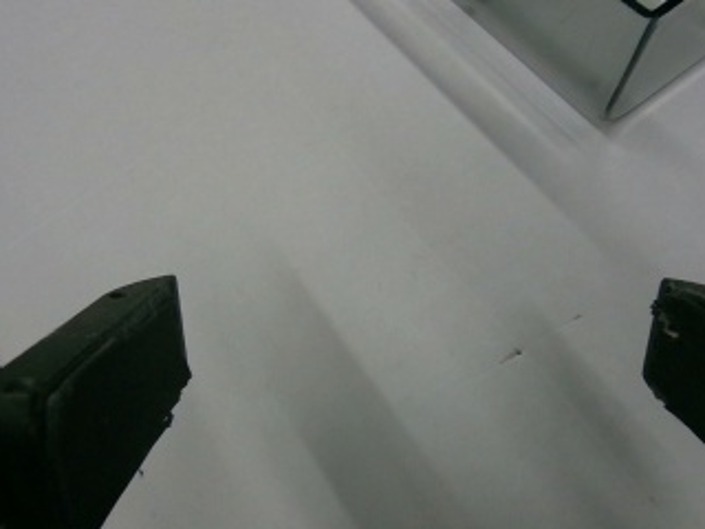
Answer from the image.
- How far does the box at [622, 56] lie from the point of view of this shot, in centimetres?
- 10.7 centimetres
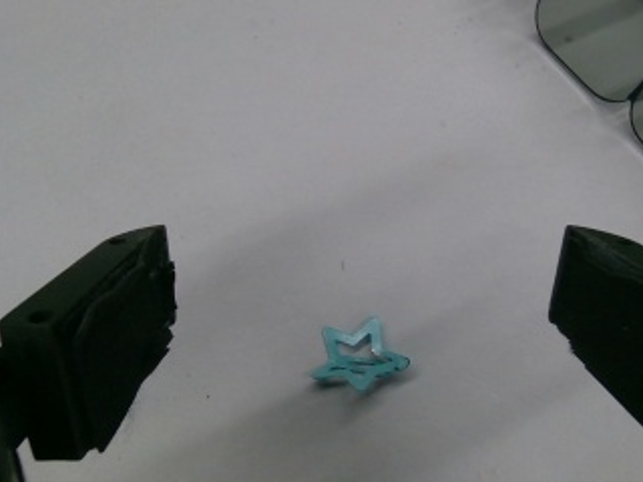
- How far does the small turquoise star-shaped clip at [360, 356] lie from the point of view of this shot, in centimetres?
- 14.4 centimetres
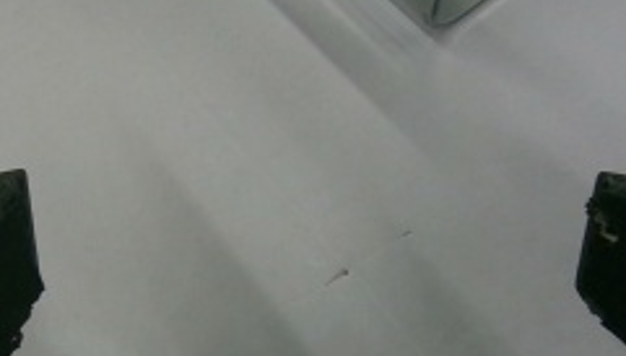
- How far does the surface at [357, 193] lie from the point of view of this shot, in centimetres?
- 14.4 centimetres
